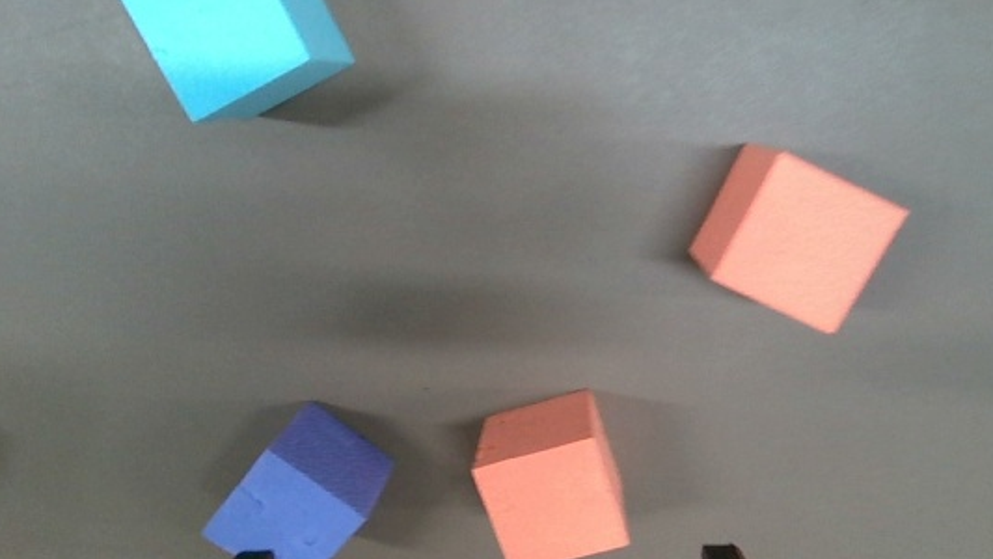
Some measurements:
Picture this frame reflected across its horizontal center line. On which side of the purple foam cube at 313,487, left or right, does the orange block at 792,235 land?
right
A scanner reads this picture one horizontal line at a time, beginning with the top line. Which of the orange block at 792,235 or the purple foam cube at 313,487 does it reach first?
the orange block
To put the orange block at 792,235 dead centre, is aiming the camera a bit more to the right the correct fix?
yes
